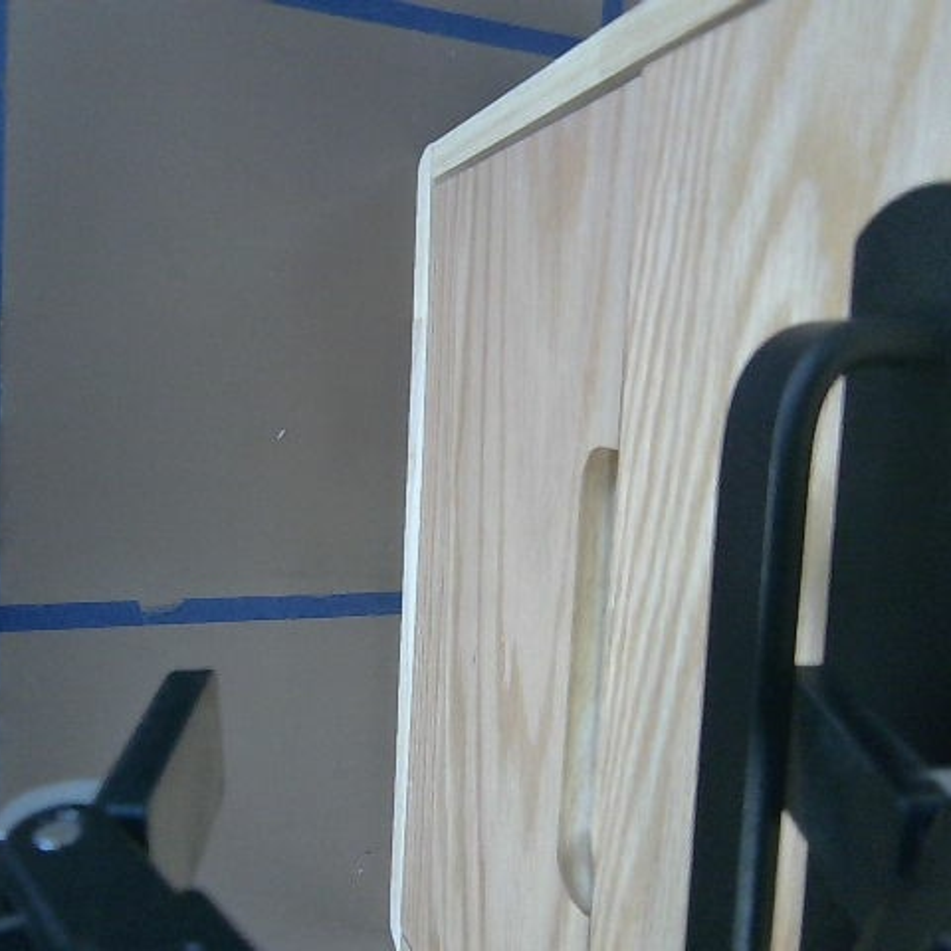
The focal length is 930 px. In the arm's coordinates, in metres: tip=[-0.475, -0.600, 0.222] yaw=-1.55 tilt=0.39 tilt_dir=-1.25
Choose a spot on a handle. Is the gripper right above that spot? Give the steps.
Handle: at (759, 656)
Spot straight below the gripper: (262, 524)
Error right in the picture: about 0.024 m
Error up in the picture: about 0.014 m, ignoring height (the point only appears below the landing spot because of the viewpoint)
Picture right, in the arm's axes = (cos(yaw), sin(yaw)) = (cos(-1.55), sin(-1.55)) = (0.021, -1.000)
Picture up, in the arm's axes = (-sin(yaw), cos(yaw)) = (1.000, 0.021)
Move = error right * picture right + error up * picture up = 0.024 * (0.021, -1.000) + 0.014 * (1.000, 0.021) = (0.015, -0.024) m
Target = tip + move = (-0.475, -0.600) + (0.015, -0.024) = (-0.460, -0.624) m
Distance to move = sqrt(0.015^2 + (-0.024)^2) = 0.028 m
Lined up (within 0.02 m)? 0.028 >= 0.02, so no
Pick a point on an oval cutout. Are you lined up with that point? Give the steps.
Oval cutout: at (585, 672)
Spot straight below the gripper: (262, 524)
Error right in the picture: about 0.057 m
Error up in the picture: about -0.022 m
Picture right, in the arm's axes = (cos(yaw), sin(yaw)) = (cos(-1.55), sin(-1.55)) = (0.021, -1.000)
Picture up, in the arm's axes = (-sin(yaw), cos(yaw)) = (1.000, 0.021)
Move = error right * picture right + error up * picture up = 0.057 * (0.021, -1.000) + (-0.022) * (1.000, 0.021) = (-0.021, -0.057) m
Target = tip + move = (-0.475, -0.600) + (-0.021, -0.057) = (-0.496, -0.657) m
Distance to move = sqrt((-0.021)^2 + (-0.057)^2) = 0.061 m
Lined up (within 0.02 m)? 0.061 >= 0.02, so no
